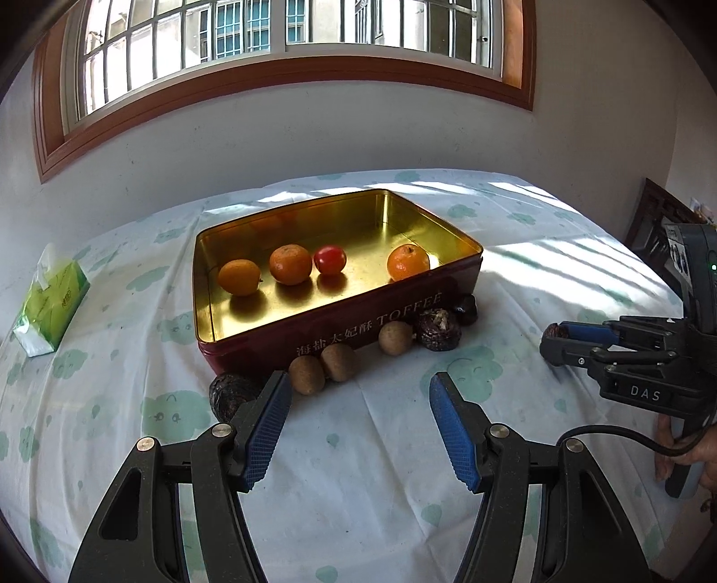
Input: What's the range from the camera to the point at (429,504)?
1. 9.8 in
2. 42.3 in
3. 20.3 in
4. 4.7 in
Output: 4. 4.7 in
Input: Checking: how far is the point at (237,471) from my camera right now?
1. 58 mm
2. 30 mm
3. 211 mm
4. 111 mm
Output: 1. 58 mm
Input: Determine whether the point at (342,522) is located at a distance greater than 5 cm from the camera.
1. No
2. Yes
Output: 2. Yes
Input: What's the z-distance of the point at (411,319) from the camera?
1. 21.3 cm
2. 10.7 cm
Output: 1. 21.3 cm
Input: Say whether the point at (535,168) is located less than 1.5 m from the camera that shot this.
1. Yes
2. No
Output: 1. Yes
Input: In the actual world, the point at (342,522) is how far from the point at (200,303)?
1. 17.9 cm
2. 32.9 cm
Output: 1. 17.9 cm
